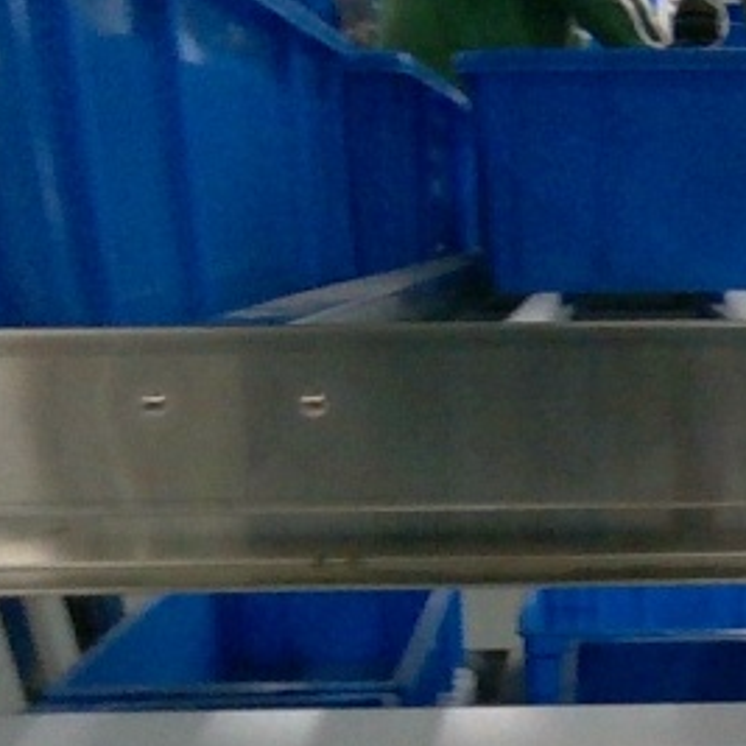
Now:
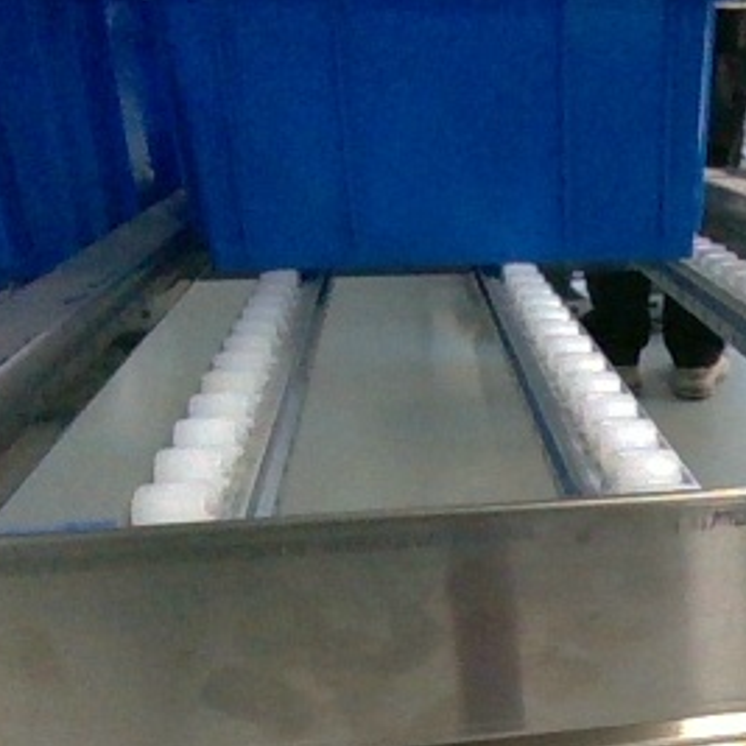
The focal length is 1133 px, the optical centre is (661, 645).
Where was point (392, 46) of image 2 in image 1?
[648, 114]
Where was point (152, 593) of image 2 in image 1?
[497, 371]
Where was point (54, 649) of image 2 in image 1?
[432, 407]
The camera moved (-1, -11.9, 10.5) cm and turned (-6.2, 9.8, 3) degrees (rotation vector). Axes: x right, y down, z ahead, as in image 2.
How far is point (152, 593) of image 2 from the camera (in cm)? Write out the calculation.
Match in image 1: (497, 371)
Lens distortion: small
Without the rotation = (497, 371) rotated by (6.2, -9.8, -3) degrees = (264, 237)
Parallax in y = 237 − 593 = -356 px
Pixels from centre = 237 − 645 = -408 px
Depth = (focal length × move down − pixels from centre × move ahead) / parallax = (1133 × (-11.9) − (-408) × 10.5) / (-356) = (-13482.7 − (-4284)) / (-356) = -9198.7 / (-356) = 25.8 cm
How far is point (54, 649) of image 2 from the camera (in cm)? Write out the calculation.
Match in image 1: (432, 407)
Lens distortion: small
Without the rotation = (432, 407) rotated by (6.2, -9.8, -3) degrees = (194, 278)
Parallax in y = 278 − 649 = -371 px
Pixels from centre = 278 − 645 = -367 px
Depth = (focal length × move down − pixels from centre × move ahead) / parallax = (1133 × (-11.9) − (-367) × 10.5) / (-371) = (-13482.7 − (-3853.5)) / (-371) = -9629.2 / (-371) = 26.0 cm
